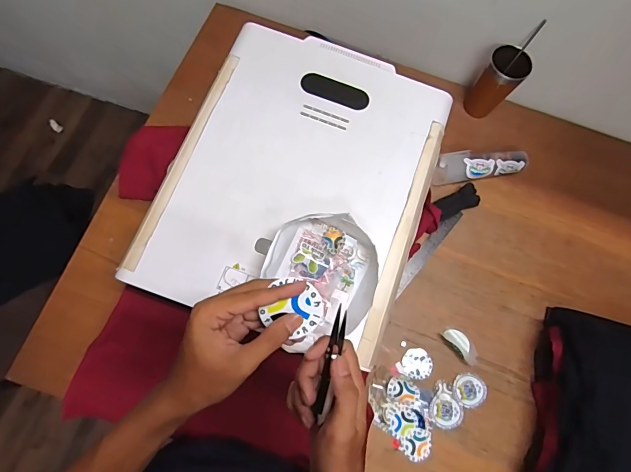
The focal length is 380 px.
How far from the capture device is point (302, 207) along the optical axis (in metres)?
0.61

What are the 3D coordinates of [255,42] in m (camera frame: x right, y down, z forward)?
(-0.106, -0.344, 0.681)

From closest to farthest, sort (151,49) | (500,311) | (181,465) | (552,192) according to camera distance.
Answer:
(181,465) < (500,311) < (552,192) < (151,49)

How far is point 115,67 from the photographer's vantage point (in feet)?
5.62

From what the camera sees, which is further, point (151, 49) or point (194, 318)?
point (151, 49)

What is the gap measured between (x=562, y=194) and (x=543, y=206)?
0.210ft

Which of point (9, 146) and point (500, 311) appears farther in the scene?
point (9, 146)

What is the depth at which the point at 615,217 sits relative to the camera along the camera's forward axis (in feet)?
2.79

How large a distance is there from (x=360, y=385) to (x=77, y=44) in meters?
1.86

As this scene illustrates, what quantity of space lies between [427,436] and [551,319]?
32.2 cm

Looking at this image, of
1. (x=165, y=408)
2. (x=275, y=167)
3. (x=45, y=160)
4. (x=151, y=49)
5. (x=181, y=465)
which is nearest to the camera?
(x=165, y=408)

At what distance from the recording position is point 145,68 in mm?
1783

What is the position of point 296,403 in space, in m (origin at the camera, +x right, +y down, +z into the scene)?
(-0.018, 0.166, 0.380)

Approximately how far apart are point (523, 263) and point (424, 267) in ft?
0.69

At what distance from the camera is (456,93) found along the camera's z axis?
0.91 m

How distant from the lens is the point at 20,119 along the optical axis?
163.0cm

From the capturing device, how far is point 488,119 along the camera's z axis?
0.89 m

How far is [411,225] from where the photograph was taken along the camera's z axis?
620 millimetres

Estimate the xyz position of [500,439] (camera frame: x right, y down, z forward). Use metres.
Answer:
(0.335, 0.369, 0.693)

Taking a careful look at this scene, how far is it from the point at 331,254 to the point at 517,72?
1.831ft

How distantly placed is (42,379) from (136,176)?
0.39 metres

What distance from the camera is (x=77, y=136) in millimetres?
1639
